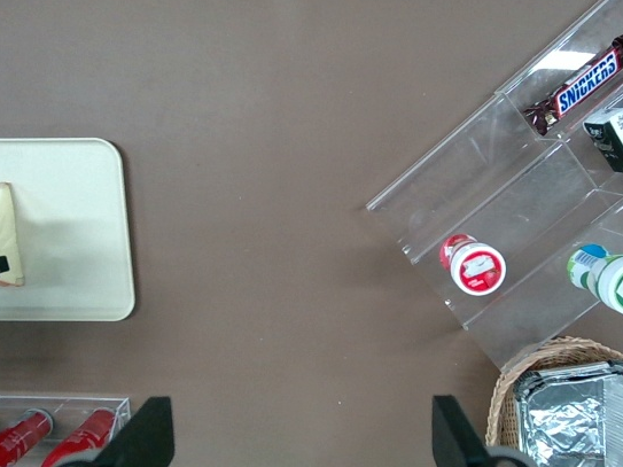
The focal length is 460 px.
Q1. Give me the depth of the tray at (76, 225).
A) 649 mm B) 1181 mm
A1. A

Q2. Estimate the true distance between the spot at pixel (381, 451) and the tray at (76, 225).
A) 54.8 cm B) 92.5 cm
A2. A

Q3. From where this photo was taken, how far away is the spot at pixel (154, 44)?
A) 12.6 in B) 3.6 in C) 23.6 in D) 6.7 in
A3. C

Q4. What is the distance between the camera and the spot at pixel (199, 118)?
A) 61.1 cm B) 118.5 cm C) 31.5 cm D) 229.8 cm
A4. A

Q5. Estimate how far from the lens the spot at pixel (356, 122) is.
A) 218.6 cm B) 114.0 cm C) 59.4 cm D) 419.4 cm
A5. C

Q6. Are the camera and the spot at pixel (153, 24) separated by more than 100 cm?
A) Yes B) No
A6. B

